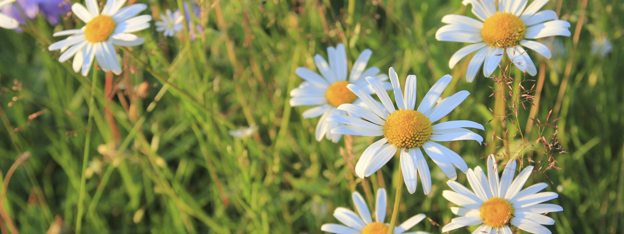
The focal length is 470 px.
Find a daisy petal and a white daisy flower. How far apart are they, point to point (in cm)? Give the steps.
Daisy petal: pixel (354, 122), depth ≈ 14.6 cm
White daisy flower: pixel (408, 129), depth ≈ 14.5 cm
Offset across the image ≈ 1.7 cm
Depth offset = 14.6 - 14.5 = 0.1 cm
Straight-line distance = √(offset across the image² + depth offset²) = √(1.7² + 0.1²) = 1.7 cm
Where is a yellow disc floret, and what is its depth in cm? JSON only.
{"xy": [407, 129], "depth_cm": 14.5}
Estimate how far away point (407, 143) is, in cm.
14.6
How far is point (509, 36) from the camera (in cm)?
16.9
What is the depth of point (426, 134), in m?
0.148
